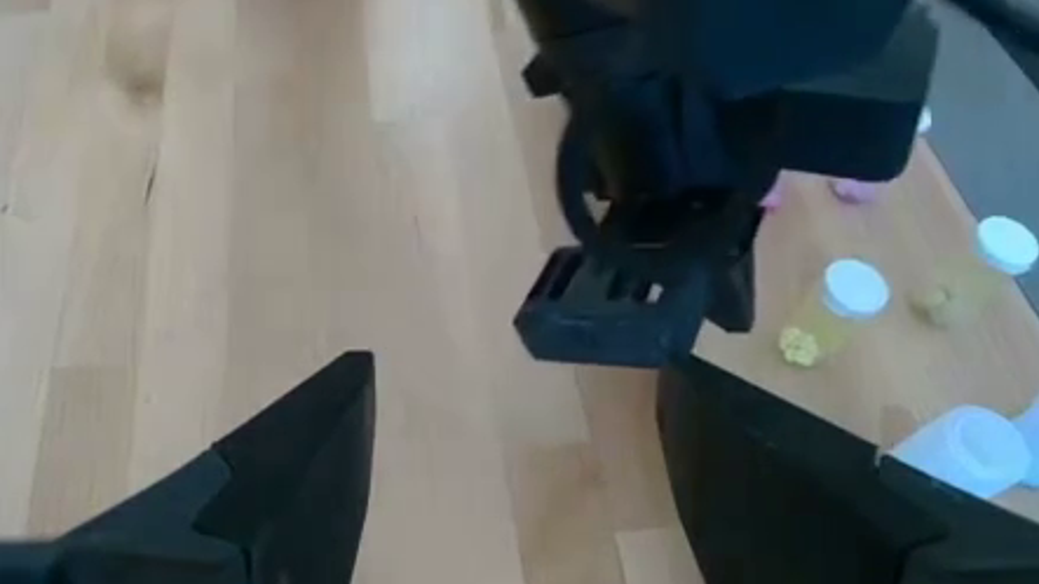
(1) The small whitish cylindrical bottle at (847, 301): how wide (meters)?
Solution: 0.025 meters
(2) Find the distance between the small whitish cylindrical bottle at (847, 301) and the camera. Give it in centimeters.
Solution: 32.2 centimeters
